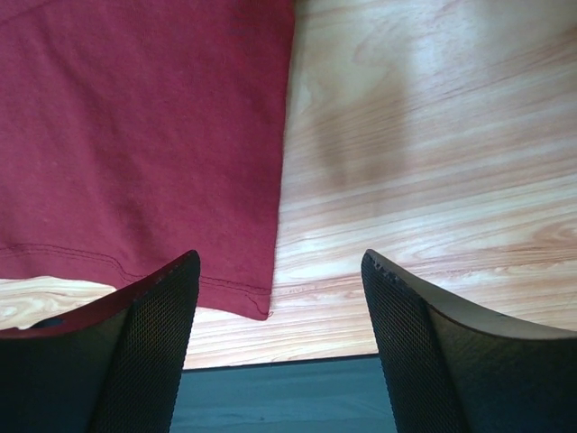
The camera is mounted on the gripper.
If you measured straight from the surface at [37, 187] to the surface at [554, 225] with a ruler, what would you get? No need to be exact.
253mm or so.
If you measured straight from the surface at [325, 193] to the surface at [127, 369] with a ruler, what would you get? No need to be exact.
109mm or so.
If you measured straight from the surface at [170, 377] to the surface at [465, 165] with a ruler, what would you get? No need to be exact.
140mm or so.
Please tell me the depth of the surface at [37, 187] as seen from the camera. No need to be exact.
The camera is 179mm from the surface at [37, 187].
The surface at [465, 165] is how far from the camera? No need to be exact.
The depth is 148mm.
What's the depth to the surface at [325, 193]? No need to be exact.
That's 163mm.
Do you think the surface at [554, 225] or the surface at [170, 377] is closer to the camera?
The surface at [170, 377], it seems.
